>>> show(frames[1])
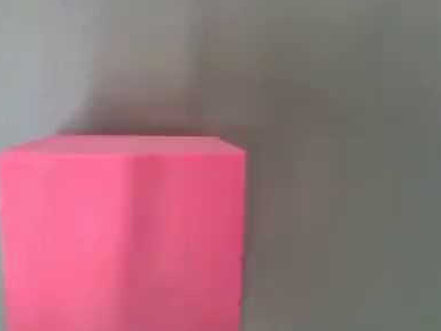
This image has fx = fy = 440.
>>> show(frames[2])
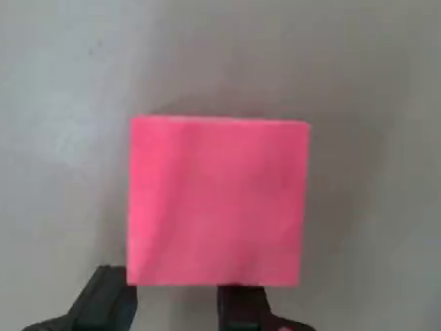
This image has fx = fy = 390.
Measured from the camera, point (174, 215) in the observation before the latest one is 101 millimeters away.
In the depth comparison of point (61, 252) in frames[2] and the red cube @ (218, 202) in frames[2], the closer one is the red cube @ (218, 202) in frames[2].
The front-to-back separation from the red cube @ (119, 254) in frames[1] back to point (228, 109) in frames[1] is 68 millimeters.
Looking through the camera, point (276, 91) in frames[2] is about 190 millimeters away.
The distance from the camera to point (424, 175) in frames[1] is 183 millimeters.
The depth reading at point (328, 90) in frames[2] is 193 millimeters.
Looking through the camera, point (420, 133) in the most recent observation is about 202 millimeters away.
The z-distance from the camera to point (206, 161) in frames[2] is 130 millimeters.
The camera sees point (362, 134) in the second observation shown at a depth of 199 millimeters.
